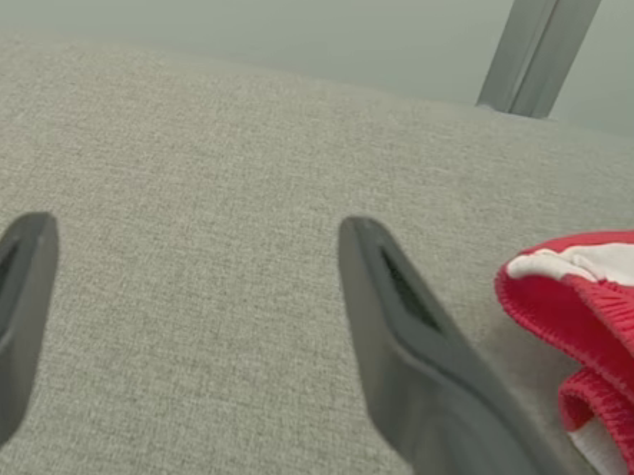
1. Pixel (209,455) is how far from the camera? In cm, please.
21.7 centimetres
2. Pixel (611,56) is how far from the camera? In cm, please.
76.8 centimetres
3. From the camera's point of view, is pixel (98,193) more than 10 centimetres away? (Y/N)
Y
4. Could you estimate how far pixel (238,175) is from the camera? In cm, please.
33.6 centimetres
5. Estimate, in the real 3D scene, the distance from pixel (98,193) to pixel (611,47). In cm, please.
62.7 centimetres
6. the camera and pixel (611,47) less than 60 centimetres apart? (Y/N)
N
